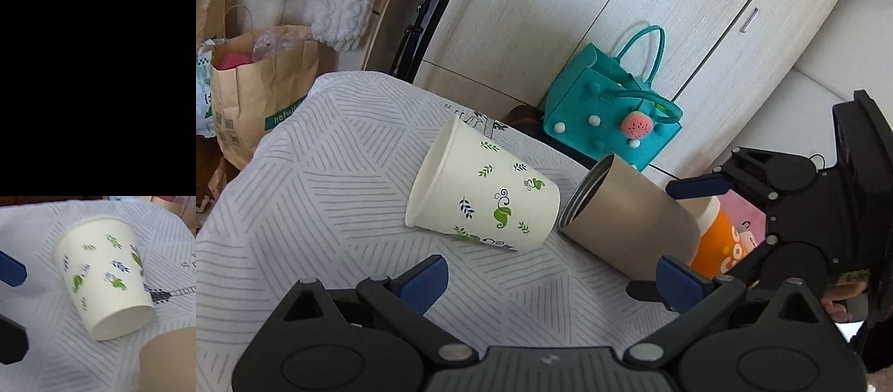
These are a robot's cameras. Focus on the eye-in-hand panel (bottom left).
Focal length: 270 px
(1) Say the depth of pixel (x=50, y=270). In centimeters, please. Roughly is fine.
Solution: 26 cm
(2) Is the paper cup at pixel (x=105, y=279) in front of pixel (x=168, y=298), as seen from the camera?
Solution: yes
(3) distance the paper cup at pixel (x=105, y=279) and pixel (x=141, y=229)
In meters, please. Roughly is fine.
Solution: 0.15 m
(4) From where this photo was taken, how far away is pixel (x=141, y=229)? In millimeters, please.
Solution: 316 mm
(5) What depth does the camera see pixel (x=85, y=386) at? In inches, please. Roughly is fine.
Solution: 8 in
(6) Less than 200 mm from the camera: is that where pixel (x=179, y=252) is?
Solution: no
